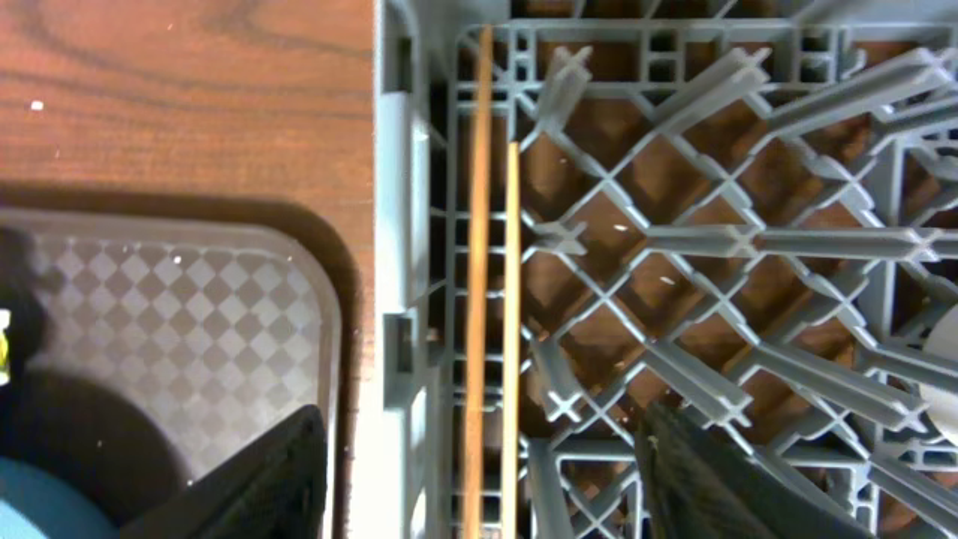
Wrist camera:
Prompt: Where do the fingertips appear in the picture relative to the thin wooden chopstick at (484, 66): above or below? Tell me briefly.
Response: In the picture, the fingertips are below the thin wooden chopstick at (484, 66).

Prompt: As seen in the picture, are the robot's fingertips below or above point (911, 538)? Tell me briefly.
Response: In the picture, the robot's fingertips are above point (911, 538).

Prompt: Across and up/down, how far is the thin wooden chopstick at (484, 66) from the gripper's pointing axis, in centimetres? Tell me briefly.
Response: You'd move 0.3 cm right and 6.3 cm up.

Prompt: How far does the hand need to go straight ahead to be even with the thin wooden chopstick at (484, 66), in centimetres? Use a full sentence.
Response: The remaining forward travel before the fingers are even with the thin wooden chopstick at (484, 66) is 16.8 cm.

